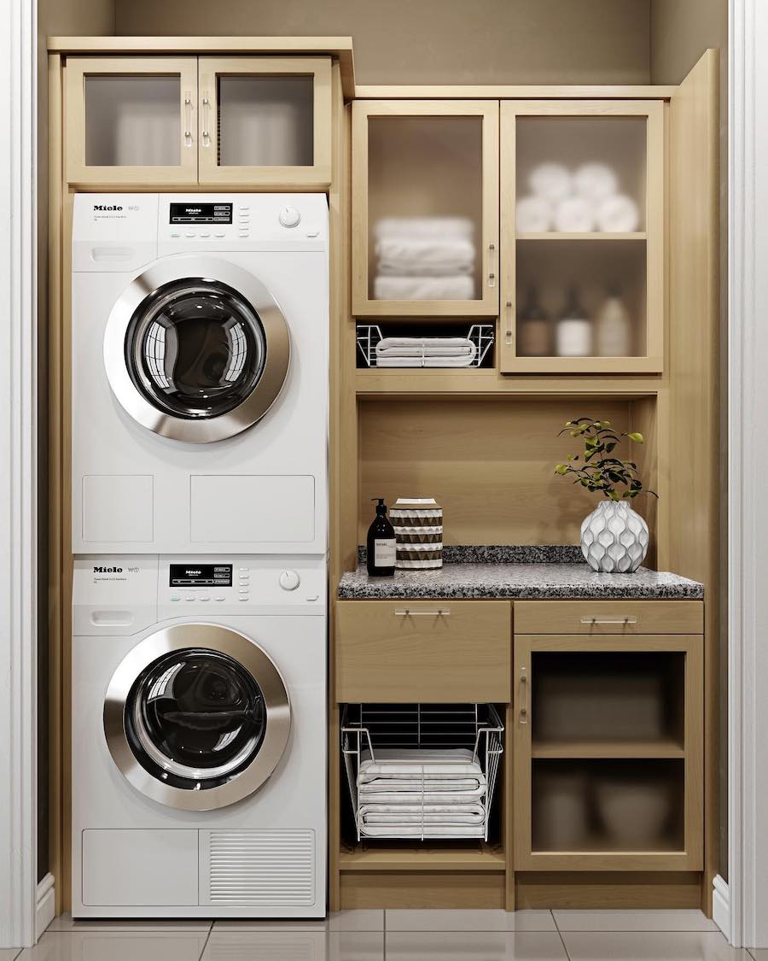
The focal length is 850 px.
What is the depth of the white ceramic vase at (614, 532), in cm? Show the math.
Endpoints: (613, 500), (613, 573)
Actual span ≈ 21.5 cm
Apparent span = 573 - 500 = 73 px
Depth = focal length * actual span / apparent span = 850 * 21.5 / 73 = 250.3 cm
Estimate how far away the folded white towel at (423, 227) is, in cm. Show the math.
Endpoints: (373, 227), (473, 227)
Actual span ≈ 29.8 cm
Apparent span = 473 - 373 = 100 px
Depth = focal length * actual span / apparent span = 850 * 29.8 / 100 = 253.3 cm
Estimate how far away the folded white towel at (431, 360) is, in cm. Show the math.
Endpoints: (376, 361), (473, 361)
Actual span ≈ 29.3 cm
Apparent span = 473 - 376 = 97 px
Depth = focal length * actual span / apparent span = 850 * 29.3 / 97 = 256.8 cm
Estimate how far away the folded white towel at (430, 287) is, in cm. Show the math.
Endpoints: (372, 288), (475, 288)
Actual span ≈ 30.5 cm
Apparent span = 475 - 372 = 103 px
Depth = focal length * actual span / apparent span = 850 * 30.5 / 103 = 251.7 cm
